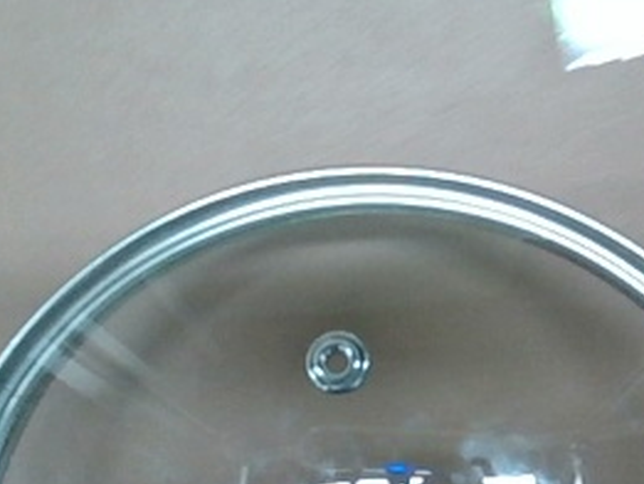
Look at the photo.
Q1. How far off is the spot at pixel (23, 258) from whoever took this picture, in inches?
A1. Somewhere near 9.2 in.

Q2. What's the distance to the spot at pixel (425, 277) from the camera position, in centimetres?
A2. Its depth is about 22.6 cm.

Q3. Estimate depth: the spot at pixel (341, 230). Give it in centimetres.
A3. That's 22.6 cm.

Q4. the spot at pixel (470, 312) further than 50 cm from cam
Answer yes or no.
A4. No.

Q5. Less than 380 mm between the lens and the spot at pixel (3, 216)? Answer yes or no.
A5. Yes.

